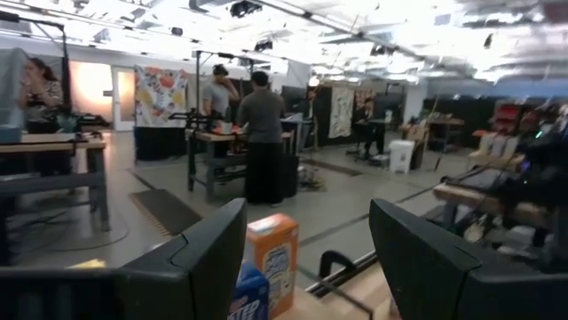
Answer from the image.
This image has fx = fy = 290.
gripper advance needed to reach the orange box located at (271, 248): 193 millimeters
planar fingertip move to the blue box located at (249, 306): left 41 millimeters and down 145 millimeters
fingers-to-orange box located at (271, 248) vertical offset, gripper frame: down 159 millimeters
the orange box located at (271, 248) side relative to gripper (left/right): left
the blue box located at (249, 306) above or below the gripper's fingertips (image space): below
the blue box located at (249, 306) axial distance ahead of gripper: 92 millimeters
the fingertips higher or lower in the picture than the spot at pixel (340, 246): higher
